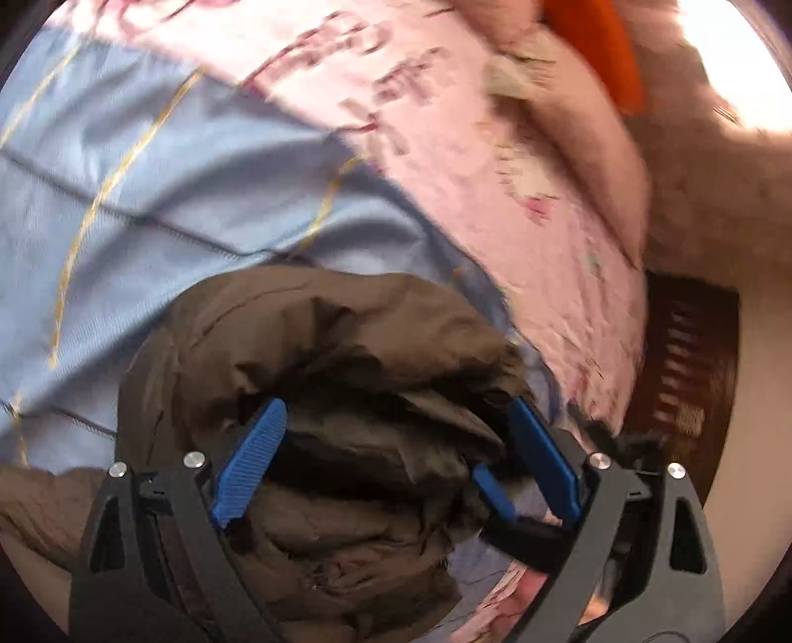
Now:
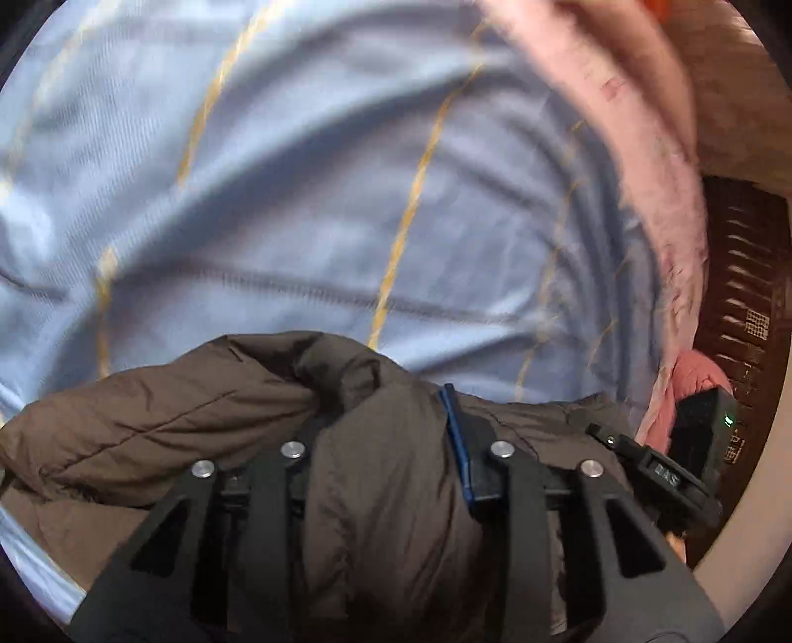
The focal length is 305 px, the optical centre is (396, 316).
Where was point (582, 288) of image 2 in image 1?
hidden
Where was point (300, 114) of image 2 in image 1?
[144, 297]
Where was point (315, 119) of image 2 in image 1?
[157, 302]
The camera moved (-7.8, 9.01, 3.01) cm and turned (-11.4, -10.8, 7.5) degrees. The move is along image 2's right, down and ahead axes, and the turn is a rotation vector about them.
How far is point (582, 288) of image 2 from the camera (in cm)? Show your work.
In image 1: hidden, so can't triangulate
Estimated depth ≈ 29.4 cm
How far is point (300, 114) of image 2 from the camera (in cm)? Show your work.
In image 1: (144, 297)
Lens distortion: too large to triangulate
Estimated depth ≈ 13.8 cm
